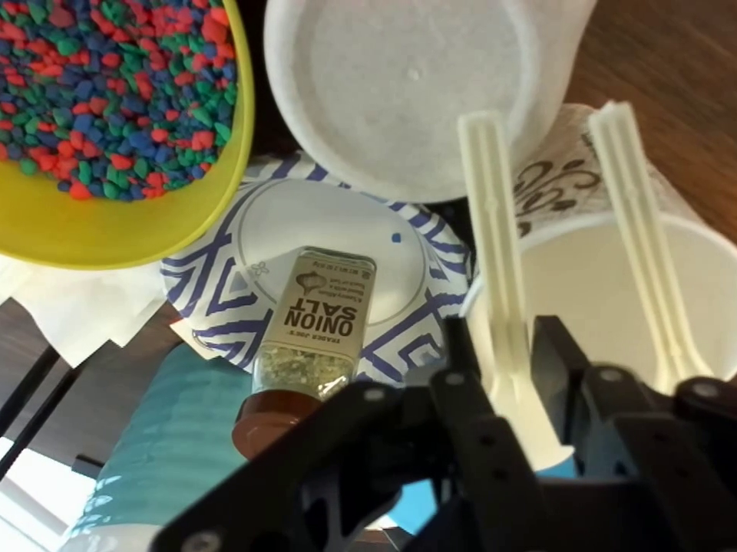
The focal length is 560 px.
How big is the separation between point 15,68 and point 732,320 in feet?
0.904

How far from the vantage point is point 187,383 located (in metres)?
0.317

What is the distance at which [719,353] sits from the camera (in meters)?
0.161

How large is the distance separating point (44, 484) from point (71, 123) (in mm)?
809

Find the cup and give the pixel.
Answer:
(576, 284)

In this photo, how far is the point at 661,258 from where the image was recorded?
0.468 feet

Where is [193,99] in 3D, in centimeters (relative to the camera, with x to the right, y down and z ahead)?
(-6.4, -6.5, 21.3)

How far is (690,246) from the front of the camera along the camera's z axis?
0.141 m

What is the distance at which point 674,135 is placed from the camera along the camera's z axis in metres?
0.234

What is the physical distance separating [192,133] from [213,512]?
0.545 feet

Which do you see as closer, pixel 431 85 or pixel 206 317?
pixel 431 85

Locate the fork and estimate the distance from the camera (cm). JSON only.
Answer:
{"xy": [642, 244], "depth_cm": 14.2}

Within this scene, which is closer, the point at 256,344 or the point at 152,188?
the point at 152,188

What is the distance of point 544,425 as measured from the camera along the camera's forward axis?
0.181 meters

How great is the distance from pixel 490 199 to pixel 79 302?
0.820ft

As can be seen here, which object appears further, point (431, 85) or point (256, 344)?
point (256, 344)

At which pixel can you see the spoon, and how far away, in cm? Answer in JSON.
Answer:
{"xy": [504, 291], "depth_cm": 15.5}

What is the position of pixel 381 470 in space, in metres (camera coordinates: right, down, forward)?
(0.003, 0.041, 0.119)

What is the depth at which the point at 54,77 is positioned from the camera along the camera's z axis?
0.237 metres

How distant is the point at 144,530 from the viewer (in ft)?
0.819
